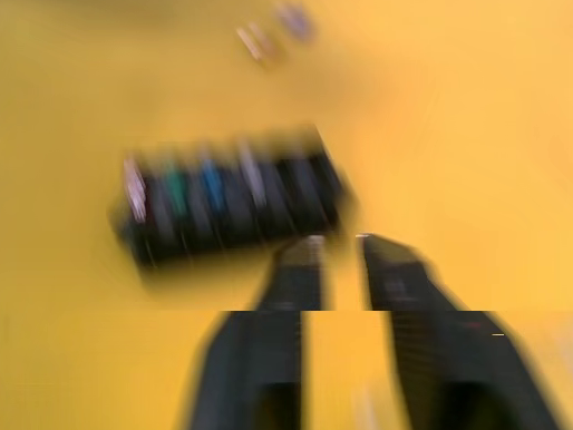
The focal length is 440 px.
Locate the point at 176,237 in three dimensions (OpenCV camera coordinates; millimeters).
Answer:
(-44, 9, 176)

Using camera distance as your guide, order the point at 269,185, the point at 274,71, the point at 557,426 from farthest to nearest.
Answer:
the point at 274,71
the point at 269,185
the point at 557,426

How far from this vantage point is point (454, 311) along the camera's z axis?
72 mm

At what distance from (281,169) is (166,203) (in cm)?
5.0

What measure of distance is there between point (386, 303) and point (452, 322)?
1.2 centimetres

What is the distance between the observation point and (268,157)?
7.60 inches

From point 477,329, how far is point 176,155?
0.583 ft

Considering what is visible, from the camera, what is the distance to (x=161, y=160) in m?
0.215

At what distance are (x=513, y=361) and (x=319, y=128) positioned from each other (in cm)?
17.6

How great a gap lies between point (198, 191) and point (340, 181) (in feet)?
0.207

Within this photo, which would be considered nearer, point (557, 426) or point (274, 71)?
point (557, 426)

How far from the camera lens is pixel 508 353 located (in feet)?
0.213

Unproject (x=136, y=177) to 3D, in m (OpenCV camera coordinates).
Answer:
(-0.063, -0.016, 0.185)

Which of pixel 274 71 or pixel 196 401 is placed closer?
pixel 196 401

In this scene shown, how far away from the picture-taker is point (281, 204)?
0.182 m

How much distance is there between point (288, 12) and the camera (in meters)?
0.275

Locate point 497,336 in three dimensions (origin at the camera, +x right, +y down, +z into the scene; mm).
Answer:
(33, 19, 67)

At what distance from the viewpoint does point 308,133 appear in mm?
224

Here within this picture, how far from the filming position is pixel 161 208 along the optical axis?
7.02 inches

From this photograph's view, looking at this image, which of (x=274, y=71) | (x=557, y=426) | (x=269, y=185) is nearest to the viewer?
(x=557, y=426)

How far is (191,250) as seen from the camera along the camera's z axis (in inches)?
7.05

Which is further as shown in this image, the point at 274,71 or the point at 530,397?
the point at 274,71

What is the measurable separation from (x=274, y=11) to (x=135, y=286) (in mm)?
193
